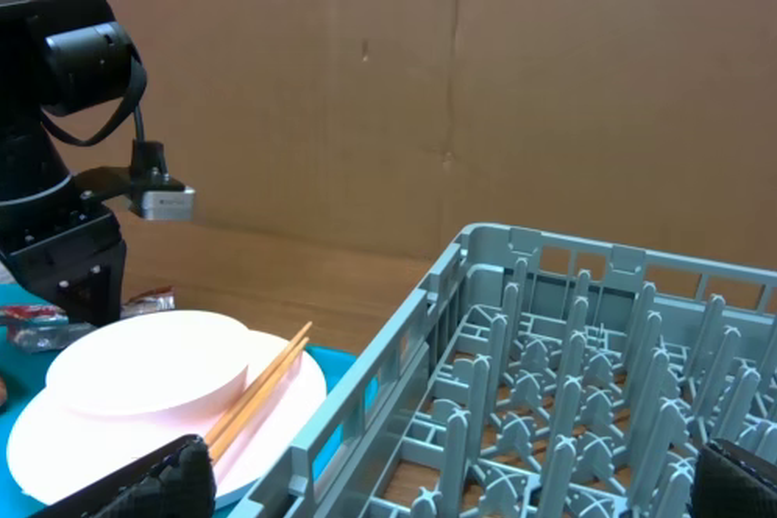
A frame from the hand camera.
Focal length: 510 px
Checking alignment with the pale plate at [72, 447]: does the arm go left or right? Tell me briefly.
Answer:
Should be left.
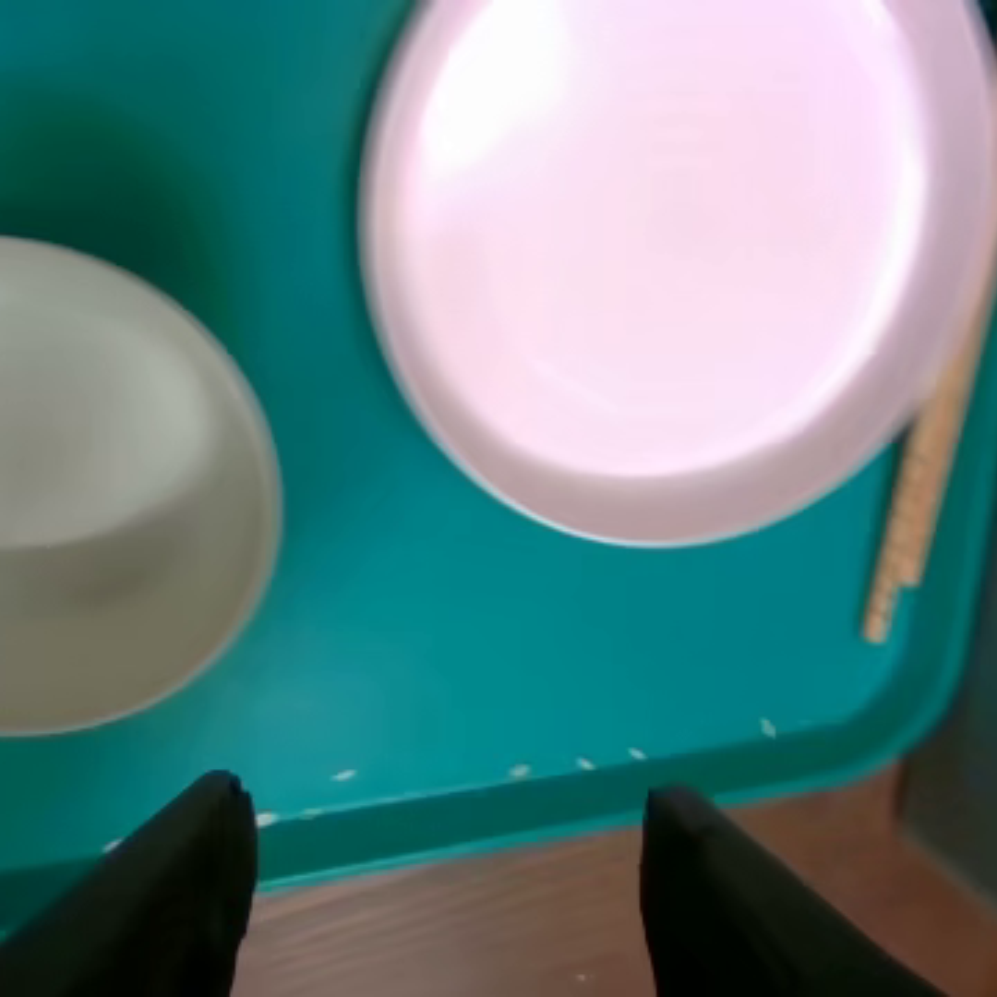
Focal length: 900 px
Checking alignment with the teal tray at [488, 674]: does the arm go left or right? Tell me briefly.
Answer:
Should be right.
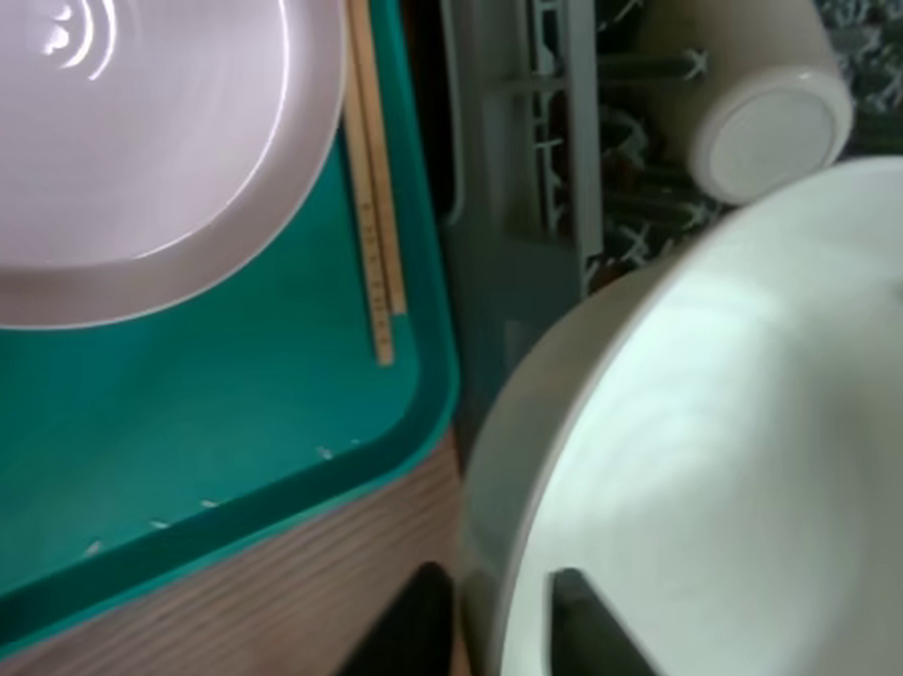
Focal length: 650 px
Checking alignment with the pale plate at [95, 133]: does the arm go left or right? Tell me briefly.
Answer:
Should be left.
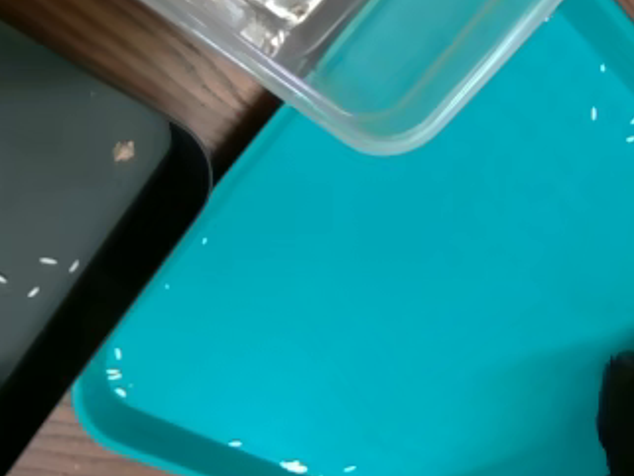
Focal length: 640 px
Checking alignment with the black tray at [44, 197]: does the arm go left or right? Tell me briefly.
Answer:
Should be left.
